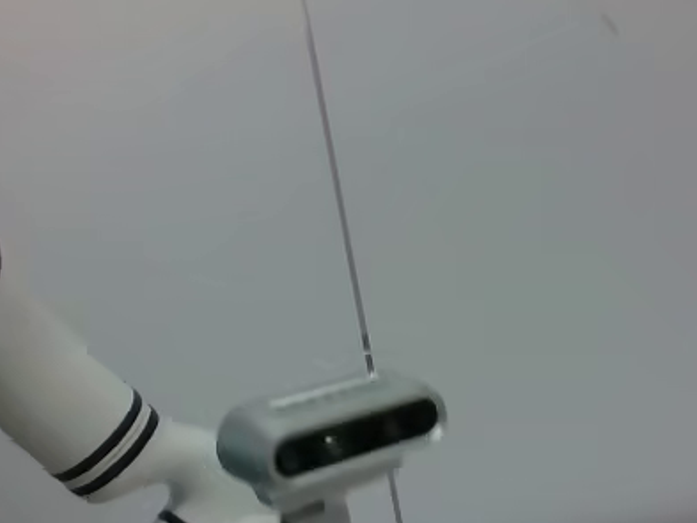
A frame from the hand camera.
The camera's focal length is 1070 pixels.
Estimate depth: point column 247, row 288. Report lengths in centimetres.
88.3
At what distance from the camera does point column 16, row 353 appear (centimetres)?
55.6
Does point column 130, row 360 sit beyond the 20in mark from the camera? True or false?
True.
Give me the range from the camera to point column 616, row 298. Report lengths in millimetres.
920
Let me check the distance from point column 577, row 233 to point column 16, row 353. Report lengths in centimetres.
51.7
